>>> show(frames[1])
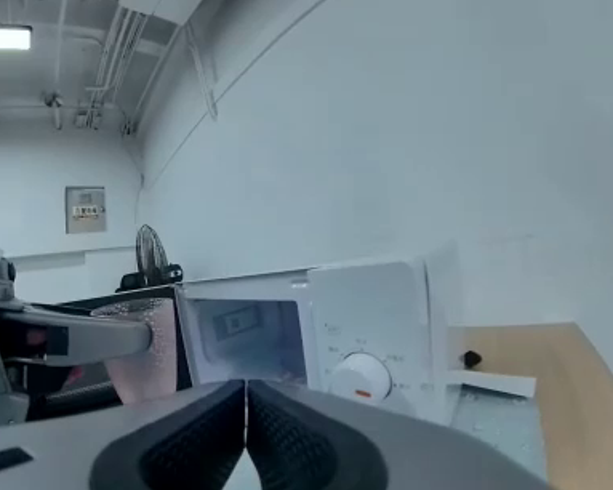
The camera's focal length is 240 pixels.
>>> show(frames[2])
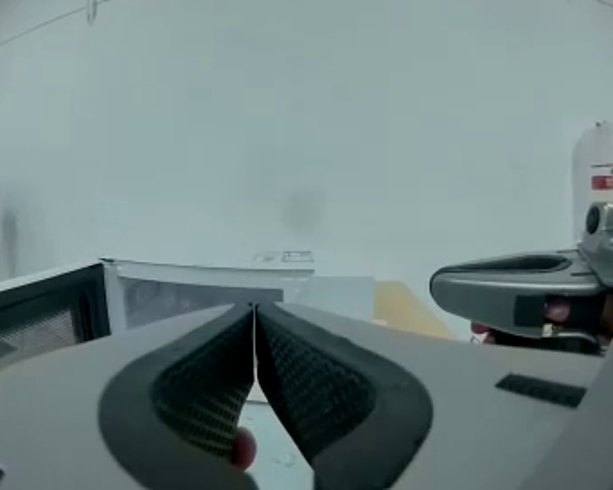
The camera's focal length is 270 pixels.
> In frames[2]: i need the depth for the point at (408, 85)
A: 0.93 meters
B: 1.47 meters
A
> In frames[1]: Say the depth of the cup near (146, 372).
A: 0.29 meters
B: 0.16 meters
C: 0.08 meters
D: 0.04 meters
B
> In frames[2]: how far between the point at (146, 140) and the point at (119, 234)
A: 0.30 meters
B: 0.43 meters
B
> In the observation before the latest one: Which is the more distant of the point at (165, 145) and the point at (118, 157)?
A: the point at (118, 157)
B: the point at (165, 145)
A
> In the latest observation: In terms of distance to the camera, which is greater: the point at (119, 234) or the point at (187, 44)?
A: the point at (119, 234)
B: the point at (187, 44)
A
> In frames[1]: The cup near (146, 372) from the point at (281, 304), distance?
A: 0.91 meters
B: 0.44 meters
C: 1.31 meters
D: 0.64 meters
B
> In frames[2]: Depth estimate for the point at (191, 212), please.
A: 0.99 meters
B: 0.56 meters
A
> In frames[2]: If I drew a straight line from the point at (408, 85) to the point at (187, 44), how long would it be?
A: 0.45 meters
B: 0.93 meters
B
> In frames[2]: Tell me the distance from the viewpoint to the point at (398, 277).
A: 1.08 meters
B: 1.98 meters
A
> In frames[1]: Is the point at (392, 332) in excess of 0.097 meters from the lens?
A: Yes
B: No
A
